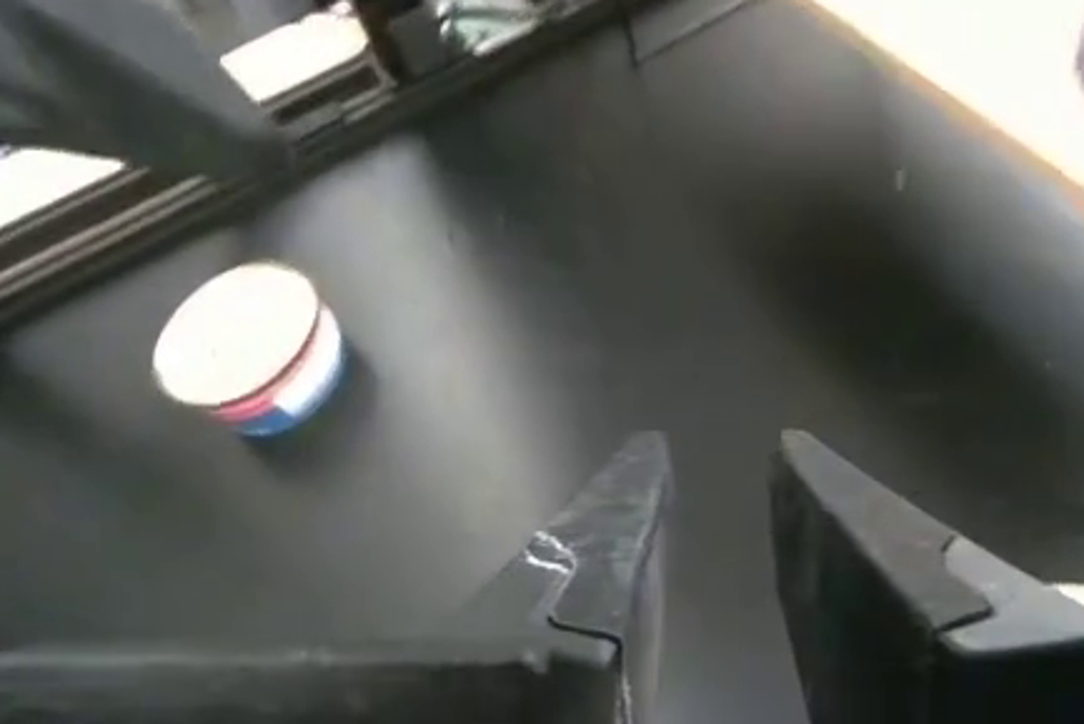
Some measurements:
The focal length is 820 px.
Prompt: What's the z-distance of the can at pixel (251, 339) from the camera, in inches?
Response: roughly 16.3 inches

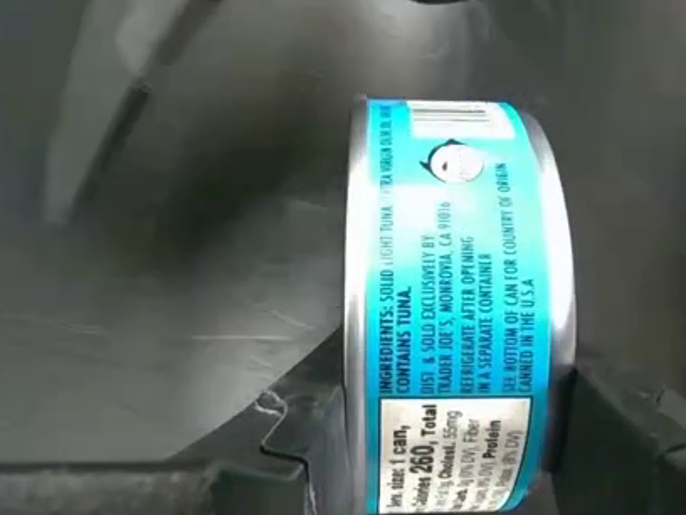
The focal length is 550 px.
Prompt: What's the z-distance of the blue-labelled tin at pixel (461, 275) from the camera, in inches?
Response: roughly 3.2 inches

